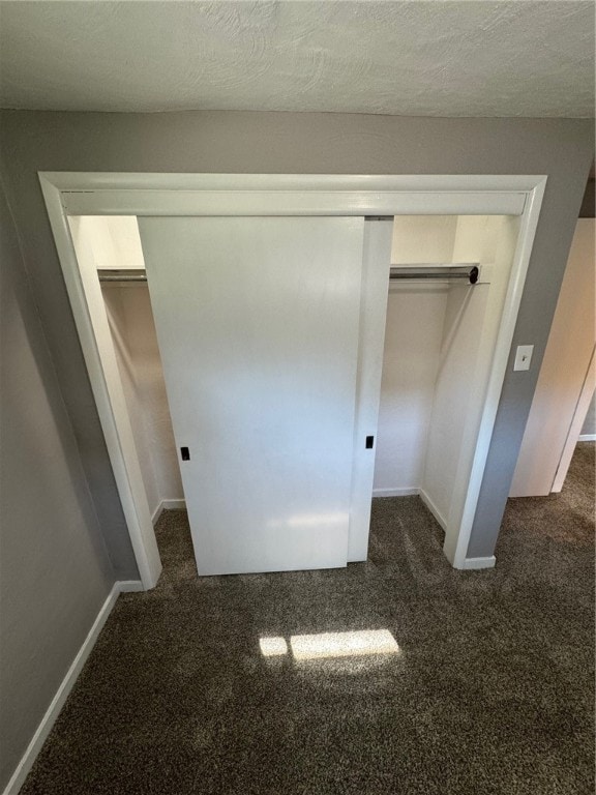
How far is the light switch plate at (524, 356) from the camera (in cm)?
139.7
